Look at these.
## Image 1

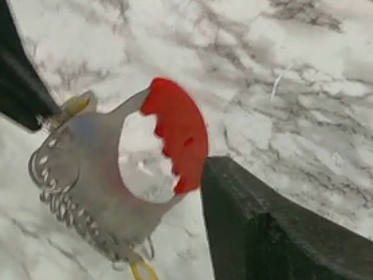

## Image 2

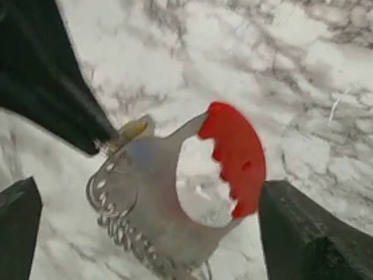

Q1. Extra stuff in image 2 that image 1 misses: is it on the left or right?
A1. left

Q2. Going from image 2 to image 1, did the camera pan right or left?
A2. right

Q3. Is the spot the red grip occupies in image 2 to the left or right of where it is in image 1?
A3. right

